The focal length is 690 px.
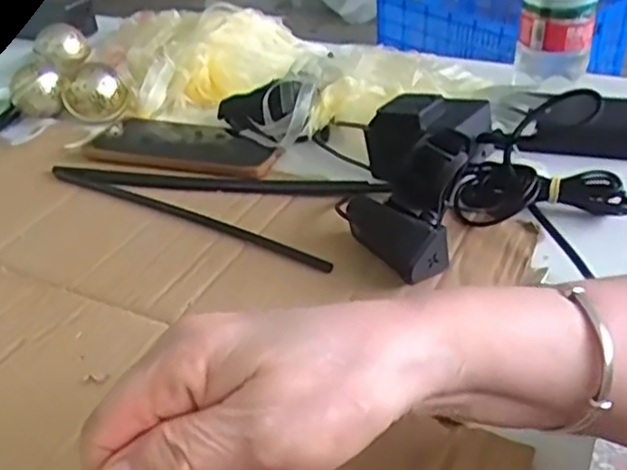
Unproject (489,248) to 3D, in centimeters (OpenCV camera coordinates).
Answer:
(11.8, 0.9, 46.2)

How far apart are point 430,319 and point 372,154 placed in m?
0.342

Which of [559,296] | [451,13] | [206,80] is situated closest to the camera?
[559,296]

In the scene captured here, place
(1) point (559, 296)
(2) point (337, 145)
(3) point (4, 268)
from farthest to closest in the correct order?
(2) point (337, 145), (3) point (4, 268), (1) point (559, 296)

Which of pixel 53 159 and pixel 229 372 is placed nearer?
pixel 229 372

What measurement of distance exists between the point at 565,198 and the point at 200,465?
0.377 m

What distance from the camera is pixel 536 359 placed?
0.249m

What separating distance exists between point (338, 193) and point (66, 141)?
28.2 cm

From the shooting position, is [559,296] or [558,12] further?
[558,12]

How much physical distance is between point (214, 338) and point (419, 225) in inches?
9.76

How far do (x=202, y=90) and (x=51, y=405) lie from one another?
400 millimetres

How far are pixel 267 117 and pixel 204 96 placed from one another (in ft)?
0.349

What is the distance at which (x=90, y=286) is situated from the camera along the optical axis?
0.476 metres

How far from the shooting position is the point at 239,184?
0.560 metres

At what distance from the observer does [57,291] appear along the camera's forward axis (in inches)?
18.66

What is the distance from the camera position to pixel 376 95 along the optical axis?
0.610m

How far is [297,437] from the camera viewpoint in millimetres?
198

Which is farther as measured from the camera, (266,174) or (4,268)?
(266,174)

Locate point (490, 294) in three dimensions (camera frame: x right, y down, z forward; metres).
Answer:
(0.065, 0.022, 0.254)

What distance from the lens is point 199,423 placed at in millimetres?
203

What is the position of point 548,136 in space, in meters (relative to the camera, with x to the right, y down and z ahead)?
(0.195, -0.081, 0.571)

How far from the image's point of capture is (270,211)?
53.4 centimetres

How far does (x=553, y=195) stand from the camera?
50.0 cm
